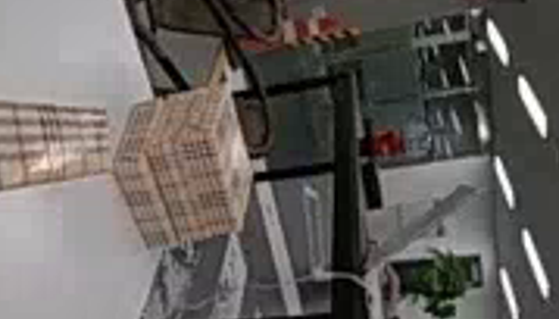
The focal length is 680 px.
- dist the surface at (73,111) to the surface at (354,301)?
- 941 mm.
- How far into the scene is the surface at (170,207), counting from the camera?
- 599 mm.
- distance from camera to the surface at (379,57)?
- 7745 mm.
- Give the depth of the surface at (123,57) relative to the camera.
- 641 mm.
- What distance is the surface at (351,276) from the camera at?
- 1217 mm.
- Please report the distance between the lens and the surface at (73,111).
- 277 mm.
